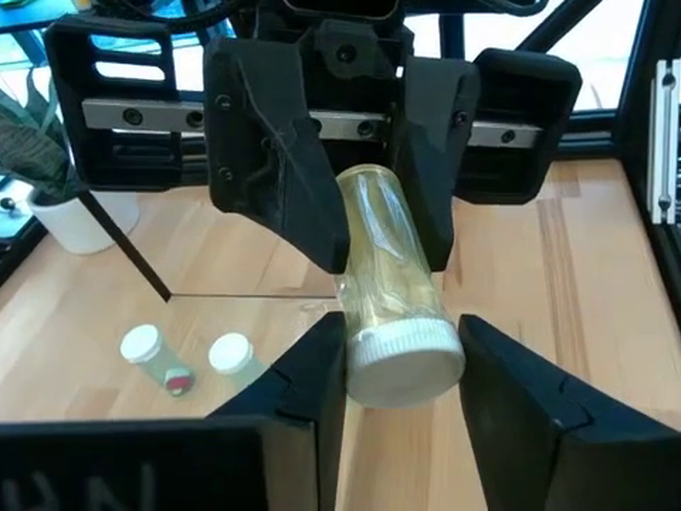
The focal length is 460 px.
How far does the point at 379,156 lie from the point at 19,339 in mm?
495

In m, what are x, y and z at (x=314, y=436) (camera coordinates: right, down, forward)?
(-0.003, 0.023, 0.059)

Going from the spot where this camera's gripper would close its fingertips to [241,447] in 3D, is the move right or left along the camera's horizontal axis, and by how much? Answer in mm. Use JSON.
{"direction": "left", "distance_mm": 24}

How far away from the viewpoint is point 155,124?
168 millimetres

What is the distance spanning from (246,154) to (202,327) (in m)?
0.30

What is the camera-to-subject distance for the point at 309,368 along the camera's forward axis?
7.6cm

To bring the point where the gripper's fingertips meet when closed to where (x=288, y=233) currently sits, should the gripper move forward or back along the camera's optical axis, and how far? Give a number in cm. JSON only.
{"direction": "forward", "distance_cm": 2.7}

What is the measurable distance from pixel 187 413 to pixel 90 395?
0.15m

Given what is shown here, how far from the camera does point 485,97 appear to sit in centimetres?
18.7

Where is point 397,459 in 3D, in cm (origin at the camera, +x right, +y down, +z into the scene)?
(4.2, 14.8, 33.0)

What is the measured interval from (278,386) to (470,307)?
36.0 centimetres

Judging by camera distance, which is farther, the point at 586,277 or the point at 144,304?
the point at 144,304

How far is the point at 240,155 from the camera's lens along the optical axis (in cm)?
16.1

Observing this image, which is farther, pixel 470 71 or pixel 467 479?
pixel 467 479

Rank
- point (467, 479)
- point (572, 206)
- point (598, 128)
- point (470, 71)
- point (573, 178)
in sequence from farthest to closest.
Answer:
point (598, 128), point (573, 178), point (572, 206), point (467, 479), point (470, 71)

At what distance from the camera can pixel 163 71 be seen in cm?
16.9

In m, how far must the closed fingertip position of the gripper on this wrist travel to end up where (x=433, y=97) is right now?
0.09

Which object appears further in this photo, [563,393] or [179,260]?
[179,260]

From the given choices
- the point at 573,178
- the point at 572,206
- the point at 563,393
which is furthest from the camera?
the point at 573,178

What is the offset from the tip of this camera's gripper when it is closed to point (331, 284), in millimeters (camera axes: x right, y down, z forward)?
(-25, 9, 353)

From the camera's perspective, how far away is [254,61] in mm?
144

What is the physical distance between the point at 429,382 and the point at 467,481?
0.26 meters

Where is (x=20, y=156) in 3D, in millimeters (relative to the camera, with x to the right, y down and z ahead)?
(-330, -102, 492)

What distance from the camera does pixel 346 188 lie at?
5.03 inches

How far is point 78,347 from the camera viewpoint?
480 mm

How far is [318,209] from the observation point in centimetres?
11.5

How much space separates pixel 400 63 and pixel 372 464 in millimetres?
274
